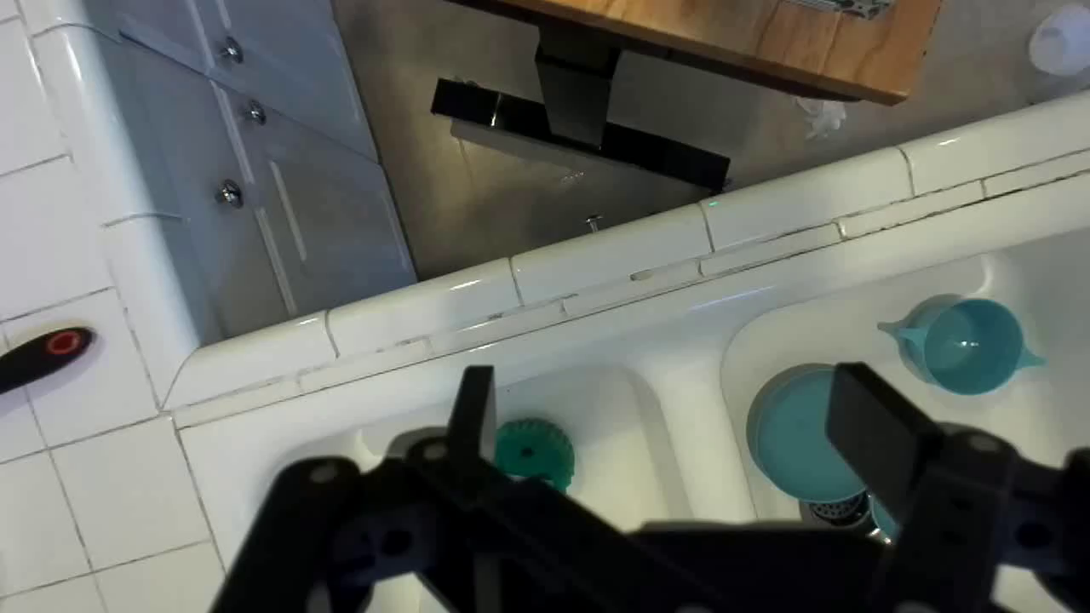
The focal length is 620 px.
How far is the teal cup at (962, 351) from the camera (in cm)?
62.0
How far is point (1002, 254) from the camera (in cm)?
66.4
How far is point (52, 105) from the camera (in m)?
0.504
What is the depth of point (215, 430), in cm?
52.0
